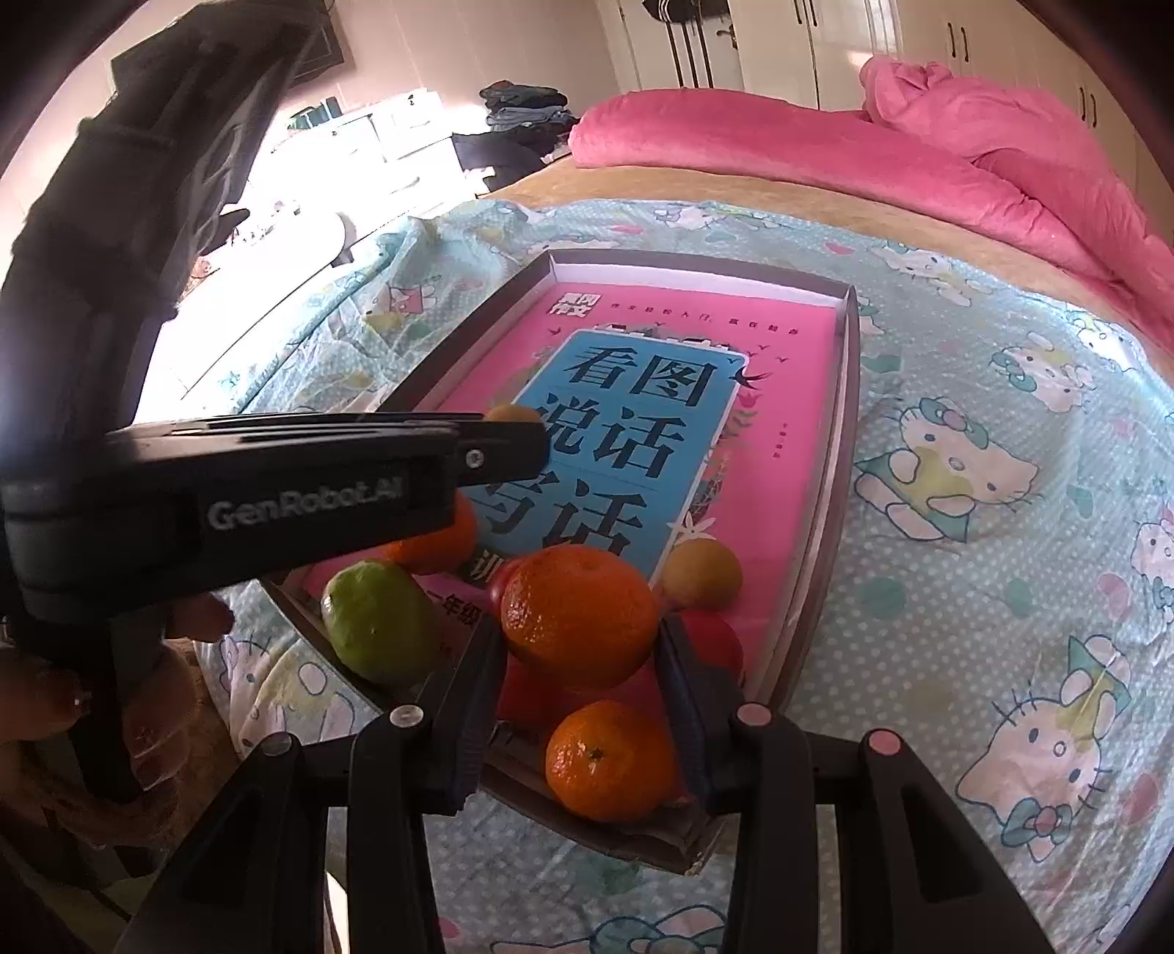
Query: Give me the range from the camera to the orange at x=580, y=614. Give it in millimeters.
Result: 105 mm or so.
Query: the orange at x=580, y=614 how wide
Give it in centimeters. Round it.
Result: Just about 4 cm.
